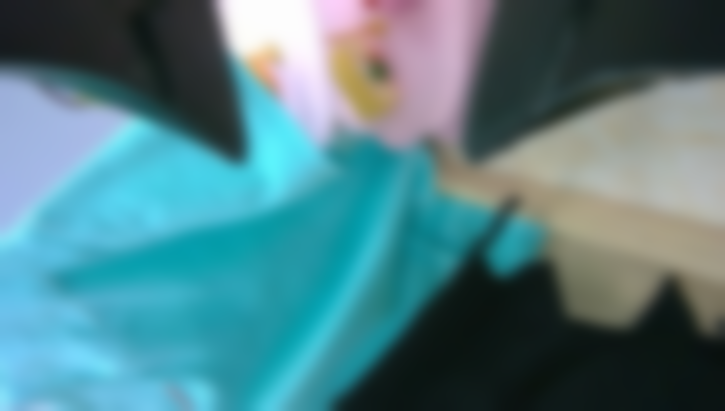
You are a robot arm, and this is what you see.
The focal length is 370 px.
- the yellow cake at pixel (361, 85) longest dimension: 69 mm.
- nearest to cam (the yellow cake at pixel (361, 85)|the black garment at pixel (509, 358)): The black garment.
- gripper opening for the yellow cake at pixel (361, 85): 40 mm.
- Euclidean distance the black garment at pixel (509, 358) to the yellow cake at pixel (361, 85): 239 mm.
